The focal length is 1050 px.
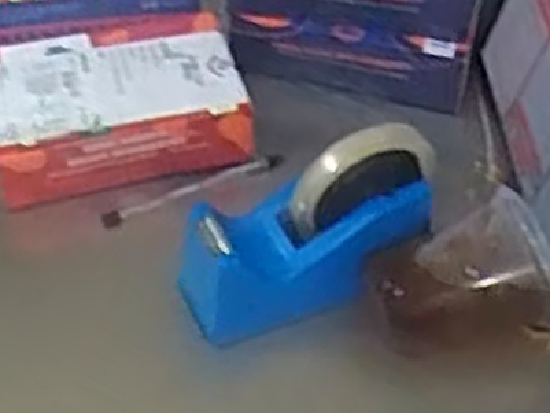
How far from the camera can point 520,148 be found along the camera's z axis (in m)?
0.737

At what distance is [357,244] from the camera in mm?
651

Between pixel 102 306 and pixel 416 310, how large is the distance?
8.40 inches

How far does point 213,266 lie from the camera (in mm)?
638

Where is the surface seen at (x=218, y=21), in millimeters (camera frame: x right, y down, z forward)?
(-41, -135, 761)

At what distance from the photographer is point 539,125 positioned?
71.3 cm

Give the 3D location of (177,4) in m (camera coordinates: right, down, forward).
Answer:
(-0.072, -0.150, 0.772)

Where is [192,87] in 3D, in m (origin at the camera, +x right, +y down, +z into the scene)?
(-0.056, -0.082, 0.715)

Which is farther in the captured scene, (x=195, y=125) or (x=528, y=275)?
(x=195, y=125)

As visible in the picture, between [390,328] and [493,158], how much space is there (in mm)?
181

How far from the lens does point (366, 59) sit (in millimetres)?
768

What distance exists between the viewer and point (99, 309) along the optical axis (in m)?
0.710

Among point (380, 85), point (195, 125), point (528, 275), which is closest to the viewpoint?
point (528, 275)

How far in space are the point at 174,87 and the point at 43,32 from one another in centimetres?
12.1

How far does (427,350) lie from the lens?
2.112 feet

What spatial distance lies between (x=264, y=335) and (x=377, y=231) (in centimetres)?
10.3

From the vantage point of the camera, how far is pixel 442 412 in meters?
0.643

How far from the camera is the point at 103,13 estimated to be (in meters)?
0.765

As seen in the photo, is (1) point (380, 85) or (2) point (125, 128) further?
(1) point (380, 85)

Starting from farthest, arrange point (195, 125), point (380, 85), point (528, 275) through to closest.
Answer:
1. point (380, 85)
2. point (195, 125)
3. point (528, 275)

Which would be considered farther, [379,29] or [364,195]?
[379,29]

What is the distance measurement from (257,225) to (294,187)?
1.29 inches

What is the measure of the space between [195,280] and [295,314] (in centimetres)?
6.6
